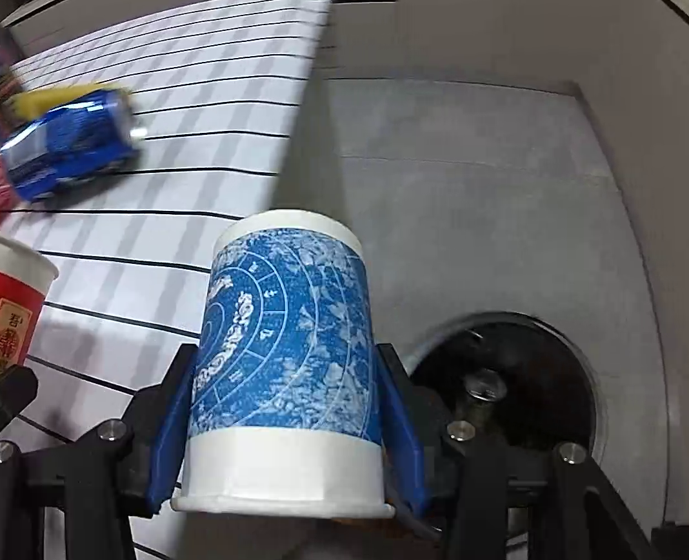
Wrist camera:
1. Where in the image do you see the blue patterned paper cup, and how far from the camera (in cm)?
(286, 355), 9.1 cm
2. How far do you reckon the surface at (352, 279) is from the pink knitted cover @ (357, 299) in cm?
Not in view.
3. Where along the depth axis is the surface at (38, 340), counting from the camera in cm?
19.3 cm.
